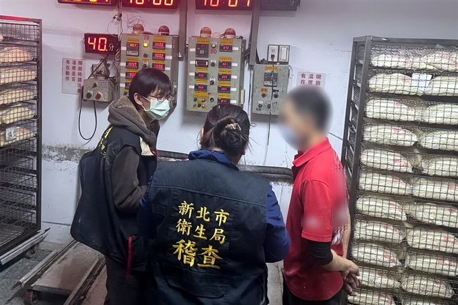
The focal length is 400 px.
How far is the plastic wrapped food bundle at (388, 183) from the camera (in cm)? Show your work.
Opposite edges: (358, 180), (411, 188)
Actual size ≈ 31.3 cm
Size in pixels = sqrt((411 - 358)^2 + (188 - 180)^2) = 54 px
Distance from the camera = focal length * actual size / size in pixels = 400 * 31.3 / 54 = 231.9 cm
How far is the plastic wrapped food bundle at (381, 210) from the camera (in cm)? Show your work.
Opposite edges: (356, 205), (405, 212)
Actual size ≈ 29.3 cm
Size in pixels = sqrt((405 - 356)^2 + (212 - 205)^2) = 49 px
Distance from the camera = focal length * actual size / size in pixels = 400 * 29.3 / 49 = 239.2 cm
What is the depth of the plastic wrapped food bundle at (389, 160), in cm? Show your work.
Opposite edges: (360, 157), (411, 164)
Actual size ≈ 29.7 cm
Size in pixels = sqrt((411 - 360)^2 + (164 - 157)^2) = 51 px
Distance from the camera = focal length * actual size / size in pixels = 400 * 29.7 / 51 = 232.9 cm
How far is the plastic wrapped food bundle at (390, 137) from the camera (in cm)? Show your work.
Opposite edges: (363, 133), (417, 138)
Actual size ≈ 31.6 cm
Size in pixels = sqrt((417 - 363)^2 + (138 - 133)^2) = 54 px
Distance from the camera = focal length * actual size / size in pixels = 400 * 31.6 / 54 = 234.1 cm
